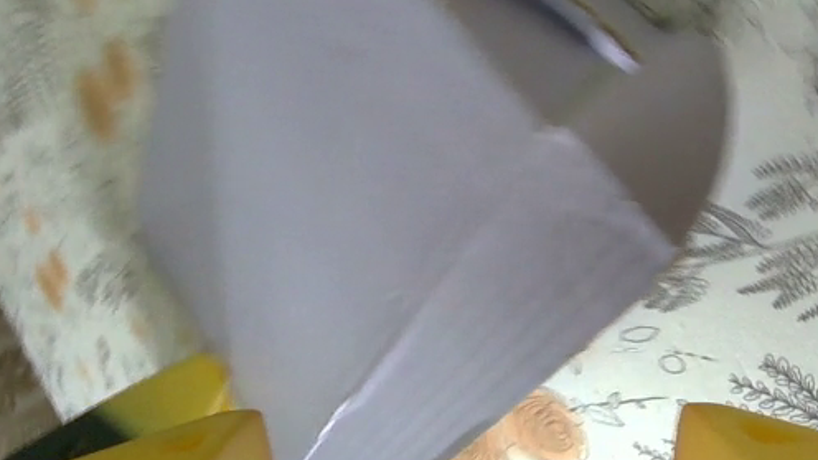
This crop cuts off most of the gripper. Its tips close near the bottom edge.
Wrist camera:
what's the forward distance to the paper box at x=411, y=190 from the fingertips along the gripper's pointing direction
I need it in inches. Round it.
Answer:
2 in
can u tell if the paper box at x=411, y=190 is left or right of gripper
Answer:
left
